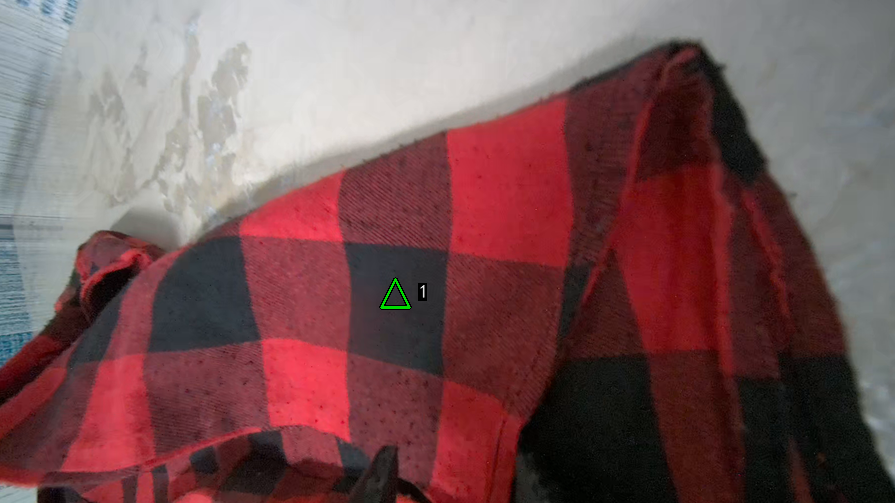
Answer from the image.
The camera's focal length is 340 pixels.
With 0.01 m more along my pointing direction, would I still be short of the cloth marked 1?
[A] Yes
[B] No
[A] Yes
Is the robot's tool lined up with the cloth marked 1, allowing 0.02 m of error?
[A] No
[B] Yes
[A] No
